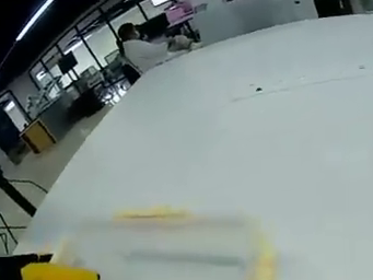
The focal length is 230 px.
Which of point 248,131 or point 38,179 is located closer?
point 248,131

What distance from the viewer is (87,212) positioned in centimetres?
33.5

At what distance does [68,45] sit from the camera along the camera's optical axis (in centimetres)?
501.0

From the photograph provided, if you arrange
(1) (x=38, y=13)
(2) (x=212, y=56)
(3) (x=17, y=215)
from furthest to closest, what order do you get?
(1) (x=38, y=13)
(3) (x=17, y=215)
(2) (x=212, y=56)

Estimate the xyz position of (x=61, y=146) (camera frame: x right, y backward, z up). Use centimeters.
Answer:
(-236.1, -392.0, -4.2)

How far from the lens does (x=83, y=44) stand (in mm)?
5046

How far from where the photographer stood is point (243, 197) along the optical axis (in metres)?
0.225

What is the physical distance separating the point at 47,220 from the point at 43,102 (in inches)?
209.24

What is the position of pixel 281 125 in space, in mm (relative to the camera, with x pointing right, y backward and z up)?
(127, -292, 23)

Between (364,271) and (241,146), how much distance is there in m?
0.209

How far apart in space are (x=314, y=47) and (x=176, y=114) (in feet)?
1.258

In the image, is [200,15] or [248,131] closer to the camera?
[248,131]

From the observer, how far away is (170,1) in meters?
2.641

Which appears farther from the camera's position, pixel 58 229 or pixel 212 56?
pixel 212 56

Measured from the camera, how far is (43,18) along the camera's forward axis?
3869mm

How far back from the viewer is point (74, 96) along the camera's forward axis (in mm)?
4789

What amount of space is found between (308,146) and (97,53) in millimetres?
5892

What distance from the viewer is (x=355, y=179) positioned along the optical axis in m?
0.174

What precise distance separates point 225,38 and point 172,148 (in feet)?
2.469

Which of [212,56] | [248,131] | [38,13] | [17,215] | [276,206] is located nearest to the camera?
[276,206]

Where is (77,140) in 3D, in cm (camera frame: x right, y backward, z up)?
(-187.5, -365.0, 4.1)

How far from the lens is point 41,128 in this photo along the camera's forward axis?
4128mm

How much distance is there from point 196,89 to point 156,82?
0.945 ft
